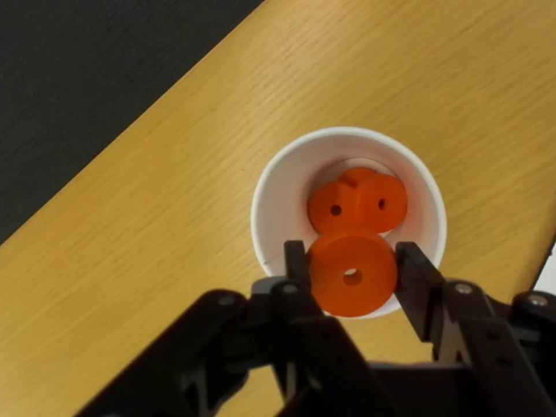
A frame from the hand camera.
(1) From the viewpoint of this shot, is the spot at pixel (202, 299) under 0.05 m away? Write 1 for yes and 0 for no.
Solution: 0
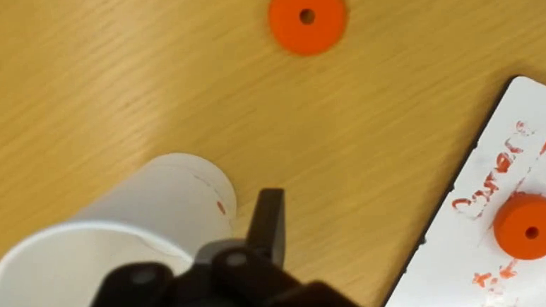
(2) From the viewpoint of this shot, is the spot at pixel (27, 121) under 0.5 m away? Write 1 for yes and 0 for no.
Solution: 1
